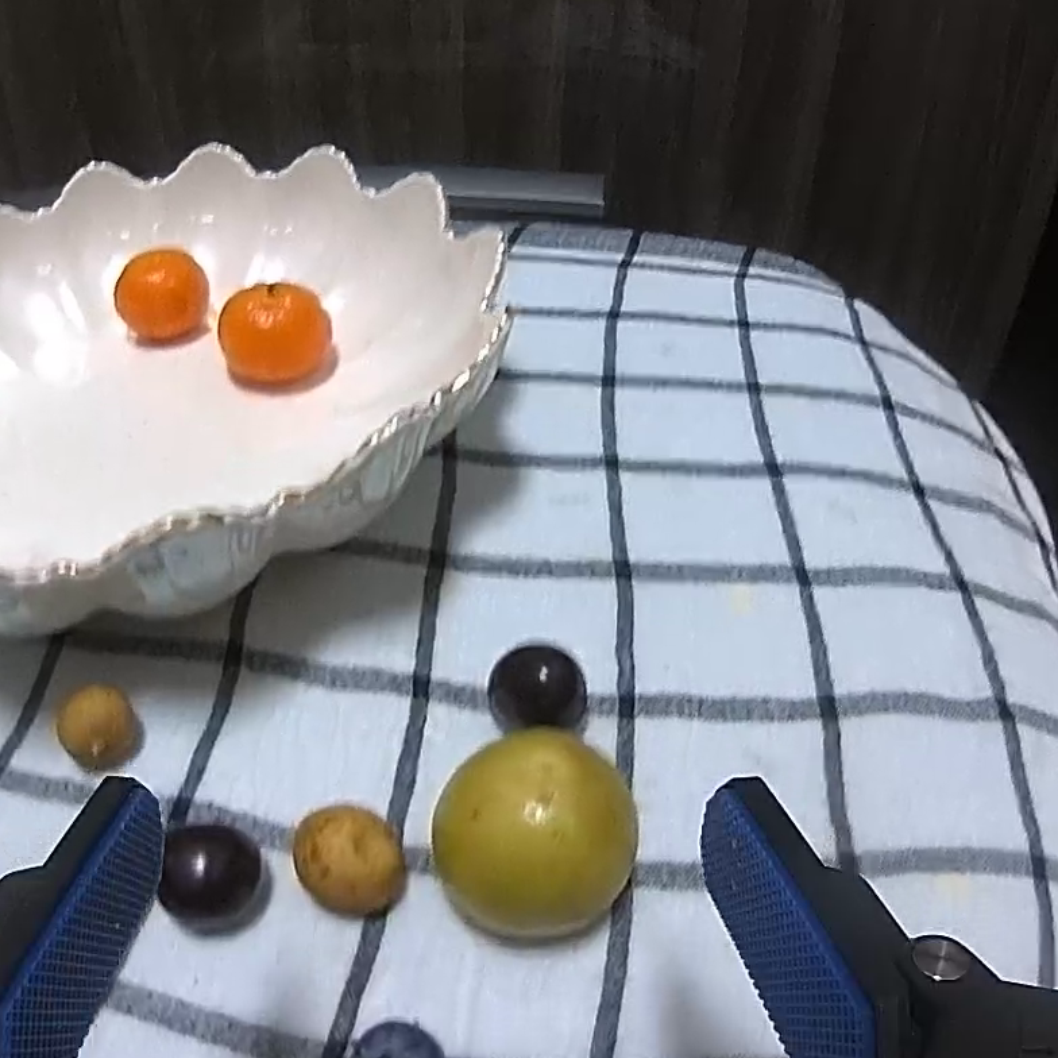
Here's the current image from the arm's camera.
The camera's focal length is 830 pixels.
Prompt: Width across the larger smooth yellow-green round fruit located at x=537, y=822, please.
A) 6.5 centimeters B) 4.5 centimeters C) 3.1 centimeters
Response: B) 4.5 centimeters

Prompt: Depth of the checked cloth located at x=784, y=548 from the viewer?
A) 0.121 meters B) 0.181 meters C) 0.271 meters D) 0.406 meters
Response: C) 0.271 meters

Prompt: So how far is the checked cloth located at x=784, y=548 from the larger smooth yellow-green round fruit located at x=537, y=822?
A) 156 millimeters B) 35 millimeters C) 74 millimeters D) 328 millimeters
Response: A) 156 millimeters

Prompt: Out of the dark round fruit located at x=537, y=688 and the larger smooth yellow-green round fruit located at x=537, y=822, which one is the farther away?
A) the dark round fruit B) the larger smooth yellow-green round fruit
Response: A) the dark round fruit

